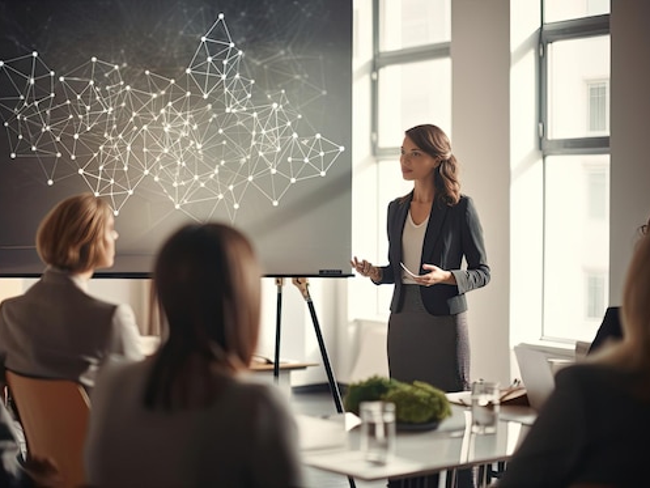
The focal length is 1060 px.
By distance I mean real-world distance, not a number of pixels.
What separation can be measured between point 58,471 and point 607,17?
14.7 ft

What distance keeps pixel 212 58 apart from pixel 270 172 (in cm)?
58

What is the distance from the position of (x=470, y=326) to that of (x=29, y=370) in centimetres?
409

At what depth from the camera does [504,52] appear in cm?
634

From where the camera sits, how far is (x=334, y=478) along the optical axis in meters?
5.75

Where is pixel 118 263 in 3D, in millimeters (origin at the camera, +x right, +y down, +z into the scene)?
(-936, 89, 4797)

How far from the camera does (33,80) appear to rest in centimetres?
488

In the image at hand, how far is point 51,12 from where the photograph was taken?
4846 millimetres

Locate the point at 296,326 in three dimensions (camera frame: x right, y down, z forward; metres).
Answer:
(-0.23, 0.65, 8.30)

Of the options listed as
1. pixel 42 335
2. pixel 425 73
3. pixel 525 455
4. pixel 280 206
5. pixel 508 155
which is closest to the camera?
pixel 525 455

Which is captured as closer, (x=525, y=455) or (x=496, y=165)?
(x=525, y=455)

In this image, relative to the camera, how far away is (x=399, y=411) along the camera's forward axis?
2.88 meters

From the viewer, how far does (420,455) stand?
8.60ft

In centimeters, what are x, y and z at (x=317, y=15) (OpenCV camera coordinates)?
(-4, -106, 490)

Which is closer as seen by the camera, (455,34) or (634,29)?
(634,29)

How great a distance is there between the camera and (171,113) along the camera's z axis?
4.87 metres

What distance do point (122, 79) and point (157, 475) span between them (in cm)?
329

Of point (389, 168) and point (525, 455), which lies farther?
point (389, 168)

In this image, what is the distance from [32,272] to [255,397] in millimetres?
3221

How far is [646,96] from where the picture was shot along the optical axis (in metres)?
5.41

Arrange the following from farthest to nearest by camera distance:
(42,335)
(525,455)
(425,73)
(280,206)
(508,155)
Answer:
(425,73)
(508,155)
(280,206)
(42,335)
(525,455)

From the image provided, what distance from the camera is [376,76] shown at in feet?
26.9

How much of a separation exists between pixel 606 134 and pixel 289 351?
322cm
